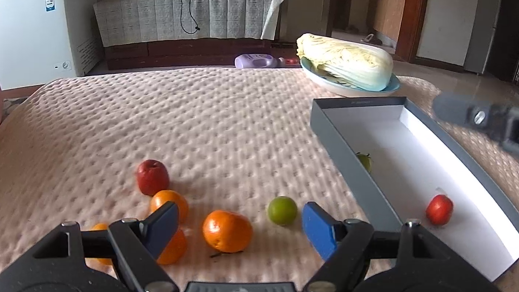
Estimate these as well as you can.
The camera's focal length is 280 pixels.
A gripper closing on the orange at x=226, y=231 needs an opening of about 1.6 inches.
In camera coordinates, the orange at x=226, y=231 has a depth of 7.8 inches.
